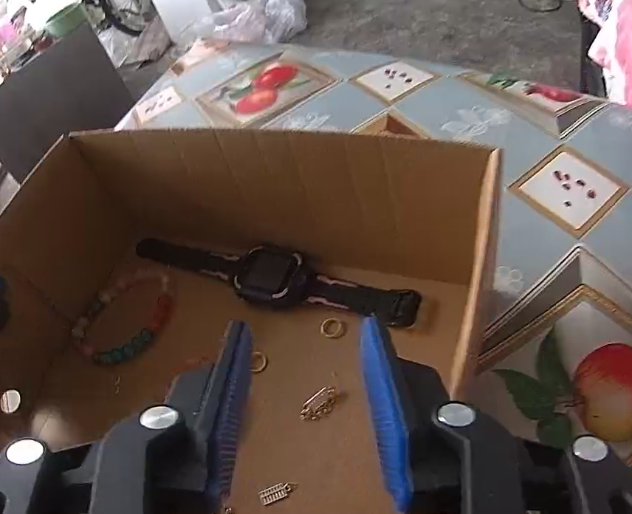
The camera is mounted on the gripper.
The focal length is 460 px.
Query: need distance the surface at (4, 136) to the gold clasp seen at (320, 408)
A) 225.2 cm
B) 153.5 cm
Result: B)
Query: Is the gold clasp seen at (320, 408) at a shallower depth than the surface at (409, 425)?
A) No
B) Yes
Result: A)
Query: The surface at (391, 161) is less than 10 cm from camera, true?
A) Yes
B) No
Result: B)
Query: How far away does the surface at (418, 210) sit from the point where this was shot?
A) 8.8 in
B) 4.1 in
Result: A)
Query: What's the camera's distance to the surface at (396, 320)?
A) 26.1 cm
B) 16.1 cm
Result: A)
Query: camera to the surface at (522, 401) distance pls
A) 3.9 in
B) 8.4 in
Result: B)
